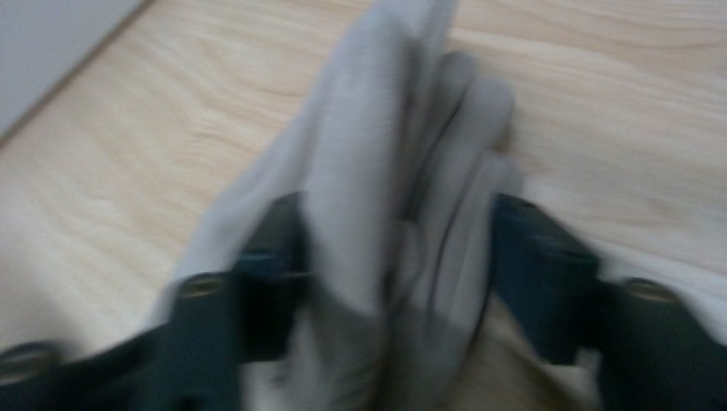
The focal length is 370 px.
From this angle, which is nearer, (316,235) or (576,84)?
(316,235)

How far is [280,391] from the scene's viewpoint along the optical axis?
0.280ft

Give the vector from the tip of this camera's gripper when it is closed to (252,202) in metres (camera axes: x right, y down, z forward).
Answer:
(-0.046, -0.007, 0.015)

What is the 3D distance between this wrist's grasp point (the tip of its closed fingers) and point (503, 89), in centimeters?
5.7

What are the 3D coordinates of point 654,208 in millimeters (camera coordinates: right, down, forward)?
(81, 1, 103)

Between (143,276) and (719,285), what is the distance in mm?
180

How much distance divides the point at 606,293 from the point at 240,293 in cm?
6.5

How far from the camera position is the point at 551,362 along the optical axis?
0.07 meters

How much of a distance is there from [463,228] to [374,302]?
30 mm

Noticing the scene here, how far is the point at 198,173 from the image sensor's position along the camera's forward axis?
0.524 feet

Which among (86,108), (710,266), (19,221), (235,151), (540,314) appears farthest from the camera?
(86,108)

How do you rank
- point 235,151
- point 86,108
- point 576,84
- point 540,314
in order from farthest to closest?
point 86,108, point 235,151, point 576,84, point 540,314

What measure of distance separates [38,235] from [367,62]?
0.17 m

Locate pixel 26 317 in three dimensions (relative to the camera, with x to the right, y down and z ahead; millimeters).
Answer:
(-137, 46, 151)

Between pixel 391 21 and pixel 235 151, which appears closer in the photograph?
pixel 391 21

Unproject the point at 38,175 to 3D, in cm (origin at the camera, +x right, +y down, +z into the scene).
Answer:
(-16.8, -1.5, 19.2)

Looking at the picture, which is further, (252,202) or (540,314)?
(252,202)

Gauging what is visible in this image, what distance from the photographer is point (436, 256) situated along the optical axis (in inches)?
3.67

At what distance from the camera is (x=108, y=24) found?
230mm

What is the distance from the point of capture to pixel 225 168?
0.513ft

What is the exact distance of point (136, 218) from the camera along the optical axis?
0.16 m

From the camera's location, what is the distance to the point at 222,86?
0.18m

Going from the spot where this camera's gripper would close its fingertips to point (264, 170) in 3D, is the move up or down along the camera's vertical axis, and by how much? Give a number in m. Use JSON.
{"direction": "up", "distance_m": 0.019}

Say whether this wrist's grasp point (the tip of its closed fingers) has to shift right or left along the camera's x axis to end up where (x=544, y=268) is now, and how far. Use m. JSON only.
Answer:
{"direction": "right", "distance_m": 0.025}

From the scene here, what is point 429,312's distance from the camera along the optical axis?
0.290 ft

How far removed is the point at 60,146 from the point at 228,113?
104 millimetres

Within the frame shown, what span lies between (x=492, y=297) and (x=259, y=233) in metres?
0.06
